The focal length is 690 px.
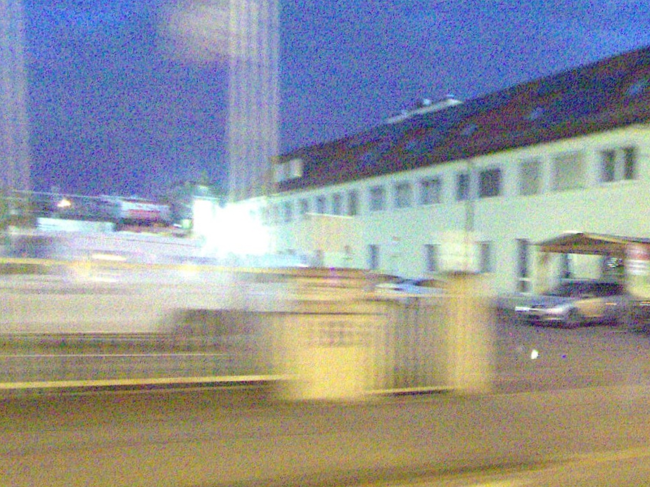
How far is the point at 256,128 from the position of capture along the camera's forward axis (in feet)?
27.7

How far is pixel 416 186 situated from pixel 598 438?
3200 cm

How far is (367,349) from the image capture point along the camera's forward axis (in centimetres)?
817

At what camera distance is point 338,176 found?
1855 inches

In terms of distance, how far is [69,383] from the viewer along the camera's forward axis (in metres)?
8.52

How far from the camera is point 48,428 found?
22.7 feet

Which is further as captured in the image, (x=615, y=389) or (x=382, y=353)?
(x=615, y=389)

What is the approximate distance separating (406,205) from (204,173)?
102 feet

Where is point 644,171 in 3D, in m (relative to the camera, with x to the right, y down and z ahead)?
(11.93, -2.70, 24.73)

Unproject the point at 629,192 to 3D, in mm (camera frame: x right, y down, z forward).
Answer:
(11652, -1986, 25299)

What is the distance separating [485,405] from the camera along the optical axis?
8128 millimetres

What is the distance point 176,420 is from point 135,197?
7402cm

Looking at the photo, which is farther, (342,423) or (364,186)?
(364,186)

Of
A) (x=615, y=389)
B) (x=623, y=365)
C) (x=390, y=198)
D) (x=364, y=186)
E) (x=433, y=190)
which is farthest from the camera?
(x=364, y=186)

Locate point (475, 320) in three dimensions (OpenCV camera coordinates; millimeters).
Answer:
(1924, 934, 8663)

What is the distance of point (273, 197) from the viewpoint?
56002 millimetres

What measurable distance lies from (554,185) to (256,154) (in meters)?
23.3

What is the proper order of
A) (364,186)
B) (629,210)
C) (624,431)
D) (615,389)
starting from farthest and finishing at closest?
(364,186), (629,210), (615,389), (624,431)

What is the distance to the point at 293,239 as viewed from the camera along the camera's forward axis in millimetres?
52296

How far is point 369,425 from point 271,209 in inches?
1950

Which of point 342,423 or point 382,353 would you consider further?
point 382,353

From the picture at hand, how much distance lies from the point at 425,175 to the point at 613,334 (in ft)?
66.5

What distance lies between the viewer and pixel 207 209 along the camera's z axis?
214ft
